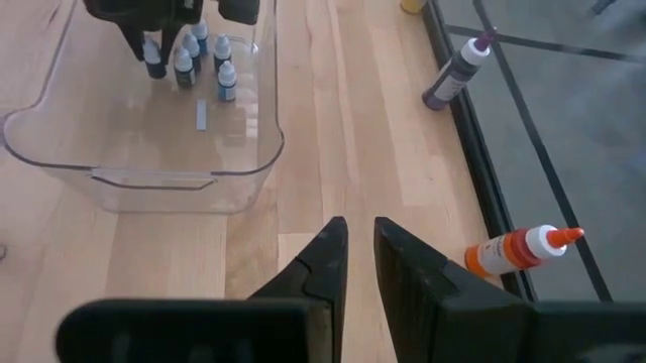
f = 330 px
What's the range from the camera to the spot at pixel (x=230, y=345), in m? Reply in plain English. That's 0.035 metres.
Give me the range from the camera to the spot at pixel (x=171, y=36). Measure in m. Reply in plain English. Looks like 0.300 metres.
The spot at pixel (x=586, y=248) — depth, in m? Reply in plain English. Roughly 1.527 metres.
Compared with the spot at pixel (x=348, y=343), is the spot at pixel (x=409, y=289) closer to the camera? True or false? true
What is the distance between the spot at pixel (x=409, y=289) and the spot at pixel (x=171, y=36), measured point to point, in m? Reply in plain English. The distance is about 0.319 metres.
